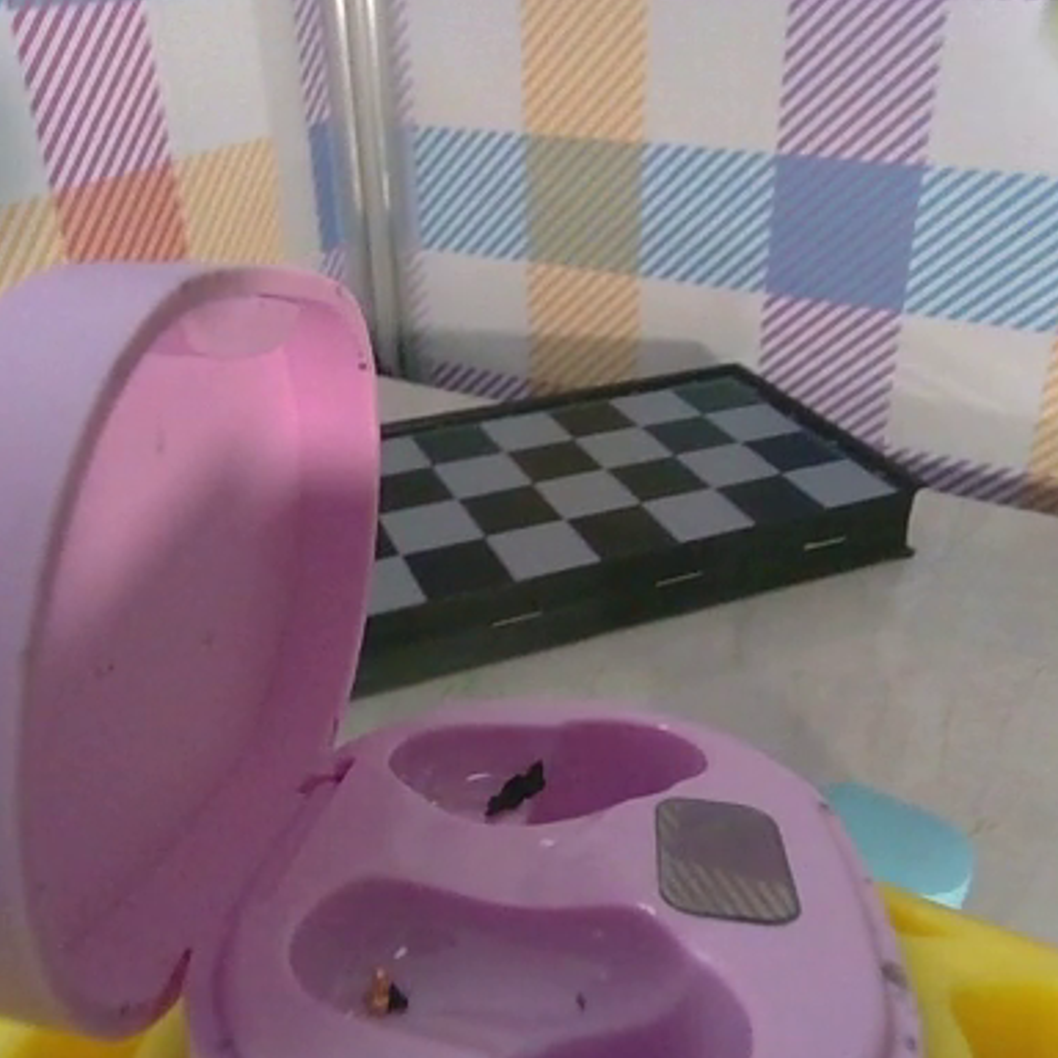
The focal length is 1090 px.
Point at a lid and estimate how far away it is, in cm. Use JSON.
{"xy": [108, 596], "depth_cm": 6.3}
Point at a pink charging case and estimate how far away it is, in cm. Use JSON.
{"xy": [108, 819], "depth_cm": 6.4}
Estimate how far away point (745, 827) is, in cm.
7.5
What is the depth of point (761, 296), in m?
0.70
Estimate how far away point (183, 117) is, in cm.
64.1
